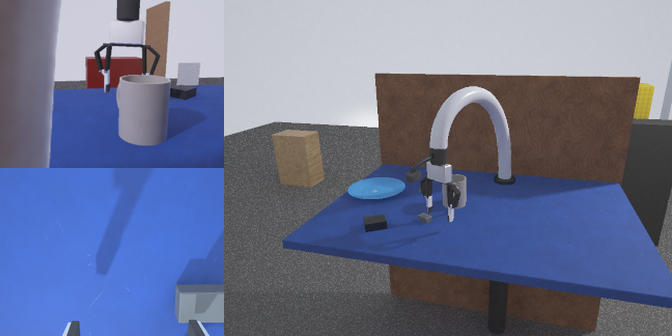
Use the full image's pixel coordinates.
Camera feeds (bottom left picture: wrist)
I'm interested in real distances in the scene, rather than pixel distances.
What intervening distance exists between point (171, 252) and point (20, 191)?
0.443 feet

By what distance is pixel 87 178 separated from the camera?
18.3cm

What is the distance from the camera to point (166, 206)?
0.185 meters

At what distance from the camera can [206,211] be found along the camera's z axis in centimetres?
18.4

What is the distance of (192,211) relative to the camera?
18.4 centimetres

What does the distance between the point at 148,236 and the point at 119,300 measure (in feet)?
0.210

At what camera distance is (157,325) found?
0.213 m

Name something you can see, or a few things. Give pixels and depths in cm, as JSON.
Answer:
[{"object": "block", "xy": [202, 303], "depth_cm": 18.5}]

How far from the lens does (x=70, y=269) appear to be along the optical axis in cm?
20.4

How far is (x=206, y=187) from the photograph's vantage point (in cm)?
17.9

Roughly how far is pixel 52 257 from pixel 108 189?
0.249ft

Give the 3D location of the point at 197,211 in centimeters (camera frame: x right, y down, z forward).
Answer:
(7.0, -3.3, 18.4)

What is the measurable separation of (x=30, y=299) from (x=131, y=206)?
0.125 meters

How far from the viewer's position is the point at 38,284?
8.23 inches

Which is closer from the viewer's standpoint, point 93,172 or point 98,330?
point 93,172

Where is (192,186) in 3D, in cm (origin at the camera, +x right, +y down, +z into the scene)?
(6.4, -5.2, 17.9)
